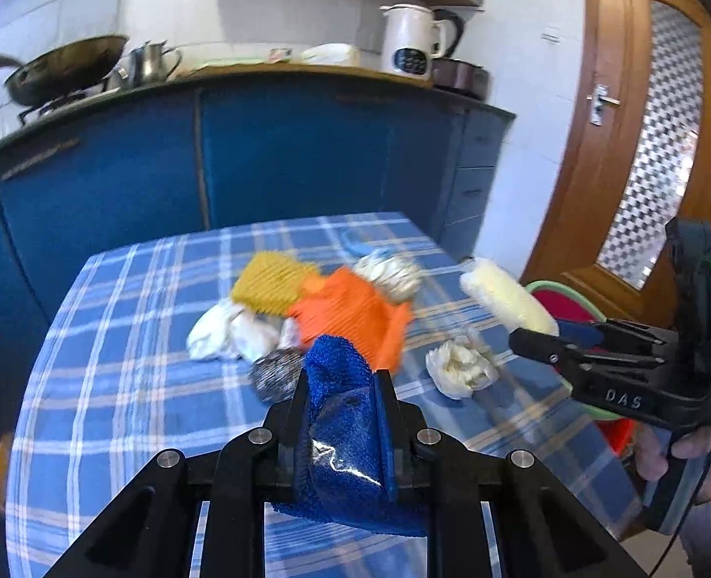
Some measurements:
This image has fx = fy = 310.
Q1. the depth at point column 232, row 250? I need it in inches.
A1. approx. 15.1 inches

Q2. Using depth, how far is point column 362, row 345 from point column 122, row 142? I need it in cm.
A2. approx. 47.5 centimetres

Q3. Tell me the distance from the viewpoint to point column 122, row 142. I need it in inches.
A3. approx. 13.2 inches

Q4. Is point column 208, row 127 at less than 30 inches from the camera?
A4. yes

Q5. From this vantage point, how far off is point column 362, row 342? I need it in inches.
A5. approx. 8.4 inches

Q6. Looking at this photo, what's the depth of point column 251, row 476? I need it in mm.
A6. approx. 61 millimetres

